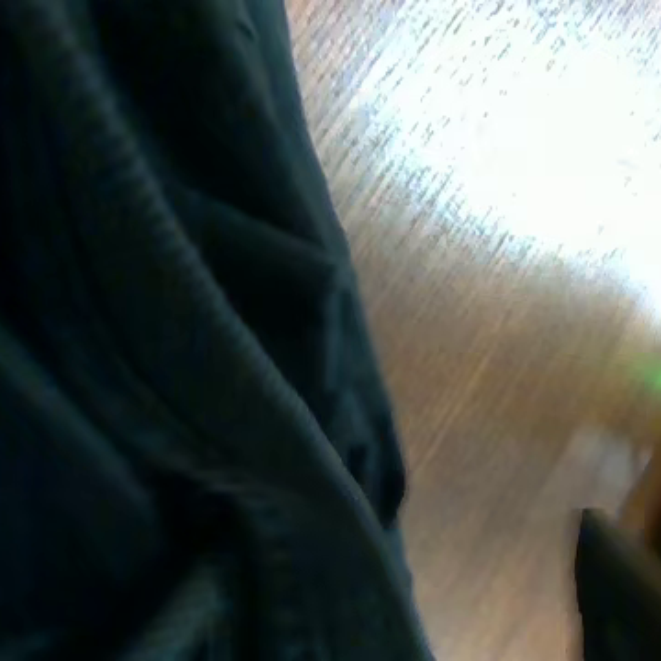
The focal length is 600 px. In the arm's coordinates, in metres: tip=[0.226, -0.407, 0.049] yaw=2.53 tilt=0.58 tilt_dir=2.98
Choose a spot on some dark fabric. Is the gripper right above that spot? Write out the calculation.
Dark fabric: pixel (112, 480)
Going straight down, the gripper lands at: (284, 424)
Offset right in the picture ≈ -0.039 m
Offset up in the picture ≈ 0.002 m
Picture right, in the arm's axes = (cos(yaw), sin(yaw)) = (cos(2.53), sin(2.53)) = (-0.819, 0.574)
Picture up, in the arm's axes = (-sin(yaw), cos(yaw)) = (-0.574, -0.819)
Move = offset right × picture right + offset up × picture up = -0.039 × (-0.819, 0.574) + 0.002 × (-0.574, -0.819) = (0.031, -0.024) m
Goal = tip + move = (0.226, -0.407) + (0.031, -0.024) = (0.257, -0.431) m
Distance to move = √(0.031² + (-0.024)²) = 0.039 m
Lined up (within 0.02 m)? 0.039 ≥ 0.02, so no
